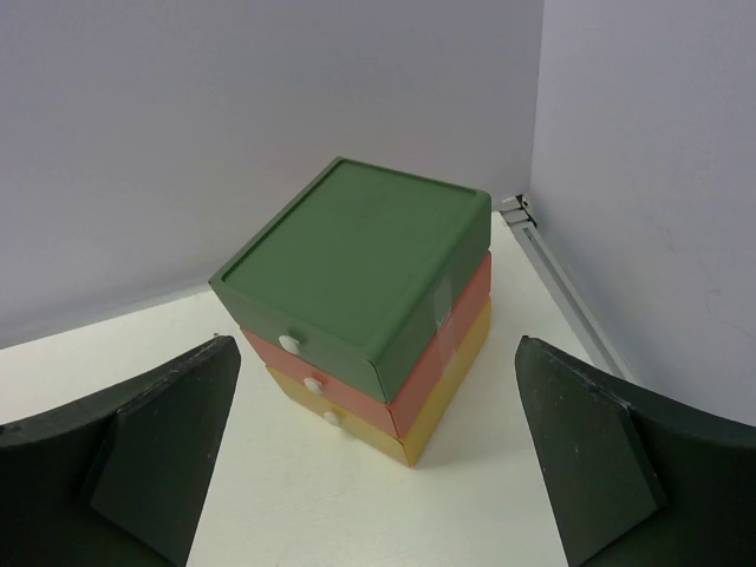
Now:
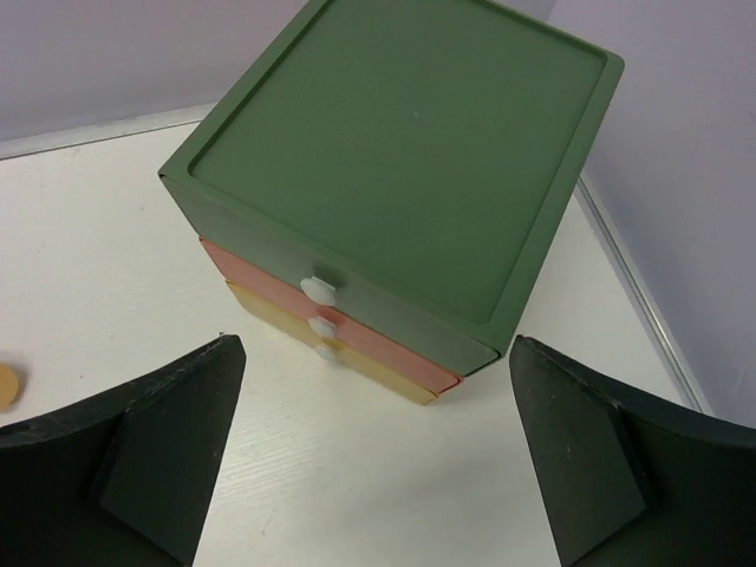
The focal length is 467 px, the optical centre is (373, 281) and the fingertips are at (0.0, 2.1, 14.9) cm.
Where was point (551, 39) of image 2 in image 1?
[443, 188]
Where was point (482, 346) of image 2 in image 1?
[365, 361]
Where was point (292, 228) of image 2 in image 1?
[270, 304]
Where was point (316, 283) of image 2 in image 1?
[287, 338]
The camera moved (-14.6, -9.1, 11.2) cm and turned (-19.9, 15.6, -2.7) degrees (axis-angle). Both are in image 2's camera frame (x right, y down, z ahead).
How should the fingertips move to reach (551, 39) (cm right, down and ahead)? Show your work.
In image 1: (443, 188)
Lens distortion: small
Without the rotation = (443, 188) rotated by (19.9, -15.6, 2.7) degrees = (324, 0)
Shift in x = 324 − 551 = -227 px
Pixels from centre = 324 − 373 = -49 px
Depth = (focal length × move right − pixels from centre × move ahead) ÷ shift = (467 × (-14.6) − (-49) × 11.2) ÷ (-227) = (-6818.2 − (-548.8)) ÷ (-227) = -6269.4 ÷ (-227) = 27.6 cm
Right of the camera ≈ 10.6 cm
Down from the camera ≈ -14.5 cm
From the fingertips = (right, down, depth) − fingertips = (10.6, -14.5, 27.6) − (0.0, 2.1, 14.9) = (10.6, -16.6, 12.7) cm
Would closing now pinch that exact spot? no
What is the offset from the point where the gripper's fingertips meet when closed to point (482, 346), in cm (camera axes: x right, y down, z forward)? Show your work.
In image 1: (365, 361)
Lens distortion: small
Without the rotation = (365, 361) rotated by (19.9, -15.6, 2.7) degrees = (232, 192)
Shift in x = 232 − 482 = -250 px
Pixels from centre = 232 − 373 = -141 px
Depth = (focal length × move right − pixels from centre × move ahead) ÷ shift = (467 × (-14.6) − (-141) × 11.2) ÷ (-250) = (-6818.2 − (-1579.2)) ÷ (-250) = -5239 ÷ (-250) = 21.0 cm
Right of the camera = (x − centre x) × depth ÷ focal length = (482 − 373) × 21.0 ÷ 467 = 4.9 cm
Down from the camera = (y − centre y) × depth ÷ focal length = (346 − 281) × 21.0 ÷ 467 = 2.9 cm
From the fingertips = (right, down, depth) − fingertips = (4.9, 2.9, 21.0) − (0.0, 2.1, 14.9) = (4.9, 0.8, 6.1) cm
Would closing now pinch that exact spot? no
